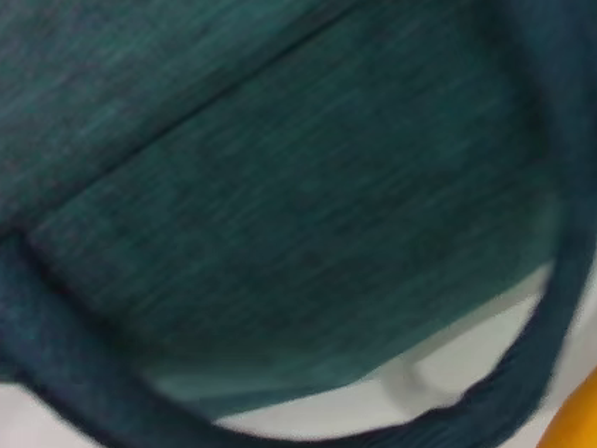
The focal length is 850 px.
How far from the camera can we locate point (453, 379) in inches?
11.87

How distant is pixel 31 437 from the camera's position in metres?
0.345

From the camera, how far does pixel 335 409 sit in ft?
1.016

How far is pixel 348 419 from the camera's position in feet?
1.011

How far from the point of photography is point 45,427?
1.132ft

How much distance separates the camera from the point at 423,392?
303mm
